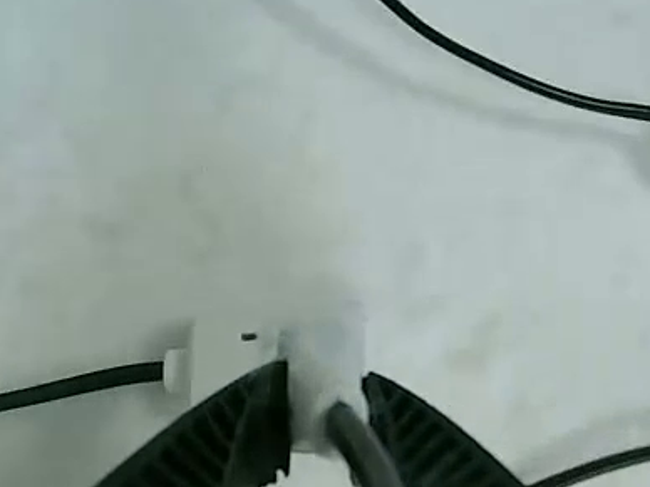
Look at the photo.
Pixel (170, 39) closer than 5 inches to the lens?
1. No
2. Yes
1
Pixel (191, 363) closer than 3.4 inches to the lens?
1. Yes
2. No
2
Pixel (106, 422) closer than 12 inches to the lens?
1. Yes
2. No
1
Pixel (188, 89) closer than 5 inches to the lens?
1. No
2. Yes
1
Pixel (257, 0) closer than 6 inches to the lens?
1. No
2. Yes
1
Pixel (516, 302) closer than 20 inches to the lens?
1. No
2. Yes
2
